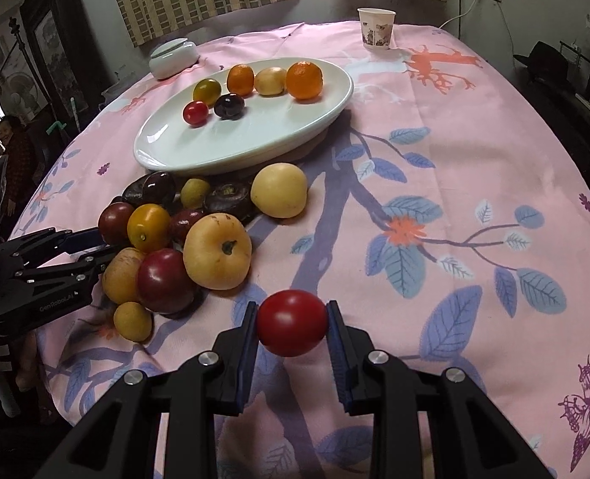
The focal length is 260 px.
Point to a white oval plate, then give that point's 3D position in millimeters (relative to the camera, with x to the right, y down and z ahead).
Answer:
(197, 145), at (-106, -102, 255)

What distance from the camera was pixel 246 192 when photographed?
0.590ft

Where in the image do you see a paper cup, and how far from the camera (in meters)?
(375, 27), 0.337 meters

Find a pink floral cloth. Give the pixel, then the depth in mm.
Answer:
(466, 179), 169 mm

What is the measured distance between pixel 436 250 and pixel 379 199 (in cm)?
5.5

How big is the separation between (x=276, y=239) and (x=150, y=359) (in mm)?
114

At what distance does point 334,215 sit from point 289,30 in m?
0.65

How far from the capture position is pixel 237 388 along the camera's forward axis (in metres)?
0.07

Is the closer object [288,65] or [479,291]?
[479,291]

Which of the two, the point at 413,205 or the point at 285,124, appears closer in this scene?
the point at 413,205

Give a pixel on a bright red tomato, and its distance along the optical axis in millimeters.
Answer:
[292, 322], 103 millimeters

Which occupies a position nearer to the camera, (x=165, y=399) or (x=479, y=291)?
(x=165, y=399)

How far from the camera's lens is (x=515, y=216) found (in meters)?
0.14

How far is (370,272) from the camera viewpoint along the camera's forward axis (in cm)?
14.5

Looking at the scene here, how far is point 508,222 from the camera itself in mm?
137

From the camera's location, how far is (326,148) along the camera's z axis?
0.722 ft

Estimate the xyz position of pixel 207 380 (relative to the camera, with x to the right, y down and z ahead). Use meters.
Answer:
(-0.027, 0.044, 0.069)

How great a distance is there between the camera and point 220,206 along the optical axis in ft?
0.57

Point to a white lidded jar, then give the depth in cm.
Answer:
(172, 58), 47.7 cm

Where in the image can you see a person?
[12,145]

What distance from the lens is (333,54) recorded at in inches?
14.76

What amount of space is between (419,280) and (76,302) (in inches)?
8.22

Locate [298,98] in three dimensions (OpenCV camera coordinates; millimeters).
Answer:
(4, -160, 264)
